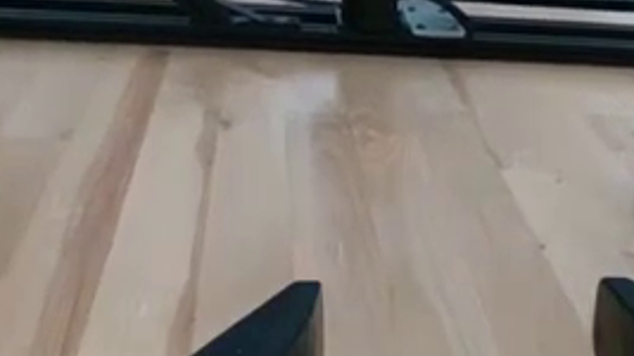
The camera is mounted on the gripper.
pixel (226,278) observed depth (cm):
39
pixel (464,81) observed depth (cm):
64
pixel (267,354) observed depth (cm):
8
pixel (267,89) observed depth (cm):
60
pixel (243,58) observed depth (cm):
66
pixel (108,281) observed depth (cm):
38
